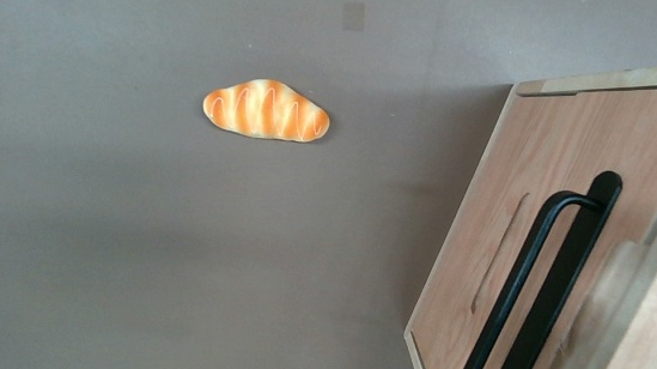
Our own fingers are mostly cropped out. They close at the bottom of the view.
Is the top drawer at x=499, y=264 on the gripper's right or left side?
right
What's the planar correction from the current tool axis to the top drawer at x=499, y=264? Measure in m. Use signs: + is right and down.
[0.139, 0.036]
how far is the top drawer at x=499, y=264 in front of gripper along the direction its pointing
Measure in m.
0.246
